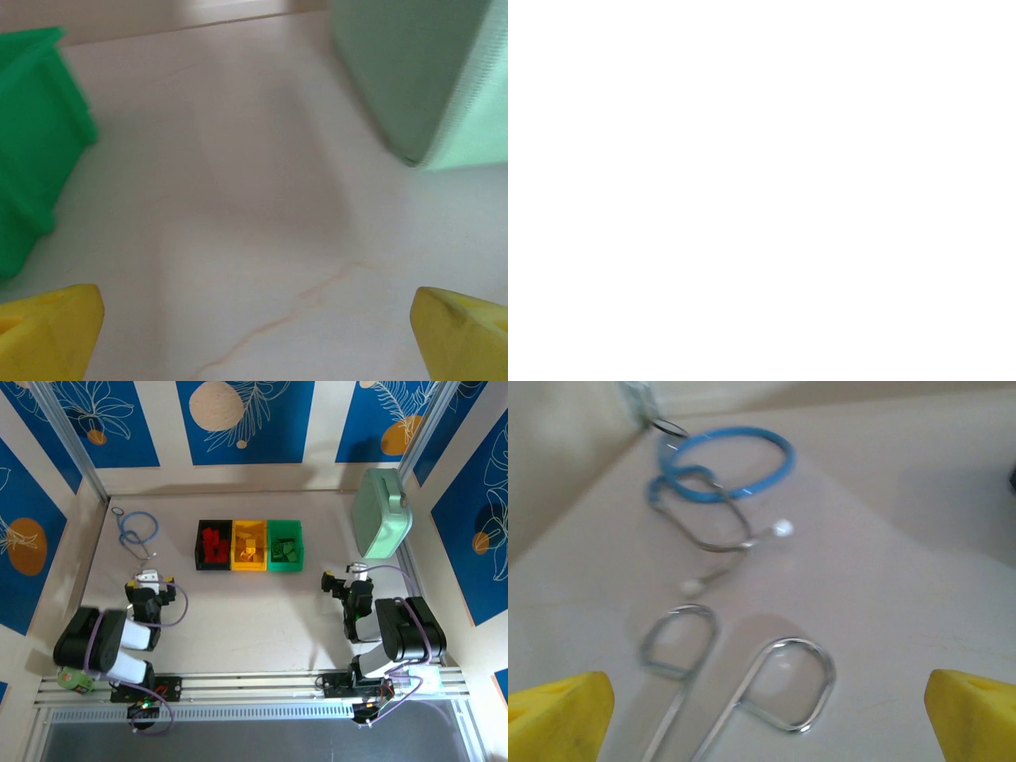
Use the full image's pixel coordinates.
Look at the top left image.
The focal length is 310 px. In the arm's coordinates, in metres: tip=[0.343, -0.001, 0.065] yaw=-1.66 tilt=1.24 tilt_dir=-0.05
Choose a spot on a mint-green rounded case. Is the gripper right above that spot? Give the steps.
Mint-green rounded case: pixel (413, 70)
Spot straight below the gripper: (269, 357)
Error right in the picture ≈ 0.086 m
Error up in the picture ≈ 0.125 m
Picture right, in the arm's axes = (cos(yaw), sin(yaw)) = (cos(-1.66), sin(-1.66)) = (-0.089, -0.996)
Picture up, in the arm's axes = (-sin(yaw), cos(yaw)) = (0.996, -0.089)
Move = error right * picture right + error up * picture up = 0.086 * (-0.089, -0.996) + 0.125 * (0.996, -0.089) = (0.117, -0.097) m
New position = tip + move = (0.343, -0.001) + (0.117, -0.097) = (0.460, -0.098) m
Length of the move = sqrt(0.117^2 + (-0.097)^2) = 0.152 m
Lined up (within 0.02 m)? 0.152 >= 0.02, so no
